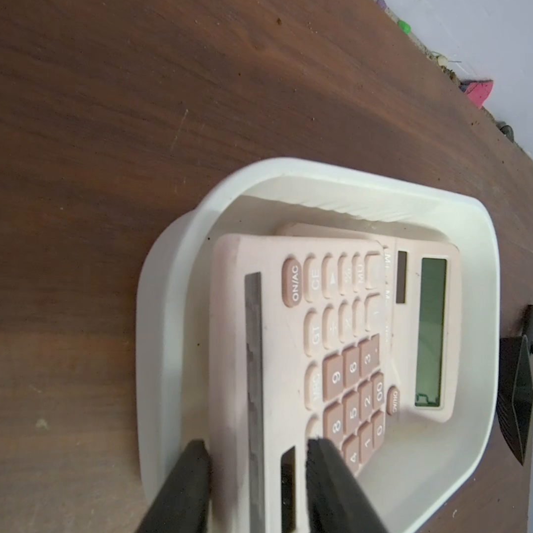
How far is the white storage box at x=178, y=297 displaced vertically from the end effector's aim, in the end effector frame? Up by 4.0 cm
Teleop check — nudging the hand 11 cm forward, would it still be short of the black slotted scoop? Yes
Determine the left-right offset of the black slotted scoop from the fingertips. Right by 30.9 cm
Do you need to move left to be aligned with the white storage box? Yes
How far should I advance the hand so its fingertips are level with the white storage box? About 1.6 cm
